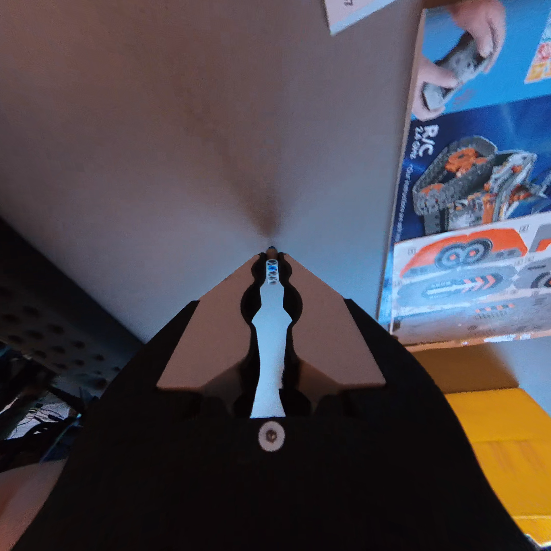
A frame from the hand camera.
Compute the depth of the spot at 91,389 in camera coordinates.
0.252 m
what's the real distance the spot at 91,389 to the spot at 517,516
0.405 m
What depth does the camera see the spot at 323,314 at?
0.088 m
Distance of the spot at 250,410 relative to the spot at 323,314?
0.282 m
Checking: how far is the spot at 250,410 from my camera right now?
0.310 m
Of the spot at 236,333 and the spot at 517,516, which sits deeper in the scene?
The spot at 517,516
